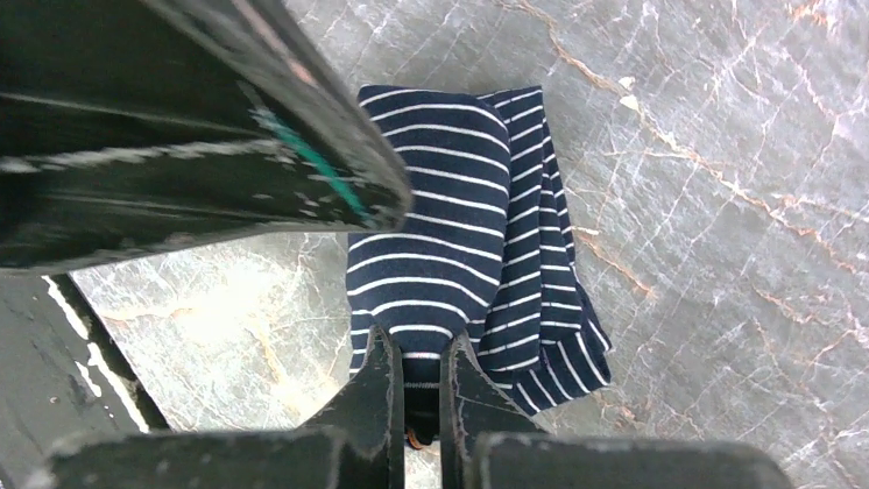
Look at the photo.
What side-to-side motion aligns the claw with the underwear at (442,221)? Use meters. Reply in plain English.
0.004 m right, more or less.
how far forward must the claw go to be level with the underwear at (442,221)
Use meters. Reply in plain English.
I'd say 0.016 m.
